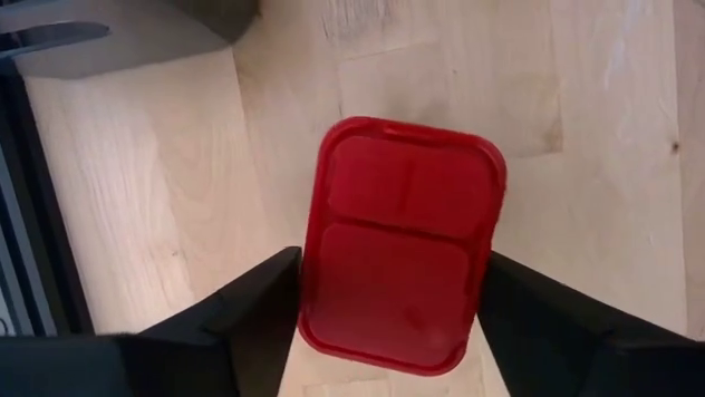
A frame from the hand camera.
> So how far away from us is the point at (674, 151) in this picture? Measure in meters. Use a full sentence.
Measured from the camera, the point at (674, 151) is 0.154 m away.
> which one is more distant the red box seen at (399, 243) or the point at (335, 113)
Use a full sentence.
Of the pair the red box seen at (399, 243) and the point at (335, 113), the one farther out is the point at (335, 113).
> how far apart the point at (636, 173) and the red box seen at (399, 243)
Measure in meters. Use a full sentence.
The point at (636, 173) and the red box seen at (399, 243) sit about 0.133 m from each other.
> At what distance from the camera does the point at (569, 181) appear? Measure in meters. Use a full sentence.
From the viewpoint of this photo, the point at (569, 181) is 0.160 m away.
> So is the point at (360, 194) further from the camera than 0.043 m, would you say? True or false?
true
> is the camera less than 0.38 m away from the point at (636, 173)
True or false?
true
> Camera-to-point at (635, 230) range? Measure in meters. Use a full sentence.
From where the picture was taken, the point at (635, 230) is about 0.160 m away.
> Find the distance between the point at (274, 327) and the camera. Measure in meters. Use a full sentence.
Measured from the camera, the point at (274, 327) is 0.077 m away.
